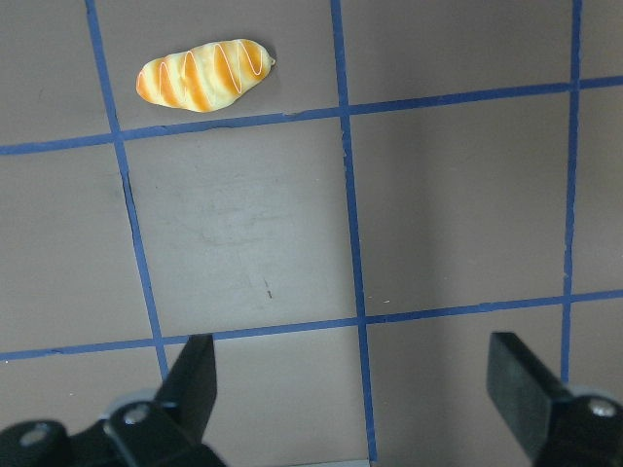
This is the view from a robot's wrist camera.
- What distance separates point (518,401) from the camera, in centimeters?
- 12.3 centimeters.
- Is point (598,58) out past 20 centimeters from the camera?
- Yes.
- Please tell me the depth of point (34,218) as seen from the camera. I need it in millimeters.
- 494 millimeters.
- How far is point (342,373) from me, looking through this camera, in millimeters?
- 546 millimeters.
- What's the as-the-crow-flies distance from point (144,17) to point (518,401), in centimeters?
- 47.2 centimeters.
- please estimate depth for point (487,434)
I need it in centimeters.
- 56.9 centimeters.
